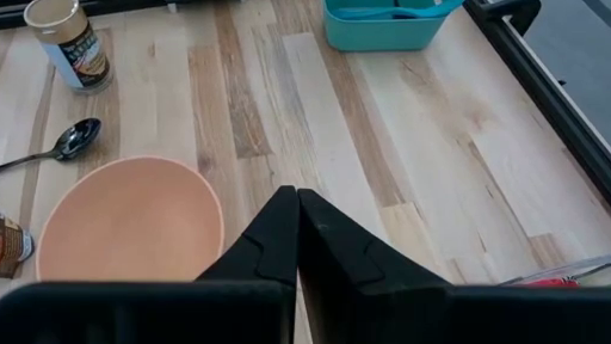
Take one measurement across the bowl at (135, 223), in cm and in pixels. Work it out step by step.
Real size ≈ 14.4 cm
Edges: (49, 218), (221, 218)
Apparent size = 221 − 49 = 172 px
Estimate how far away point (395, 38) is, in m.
0.486
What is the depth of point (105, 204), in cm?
35.8
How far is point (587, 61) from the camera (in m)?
1.642
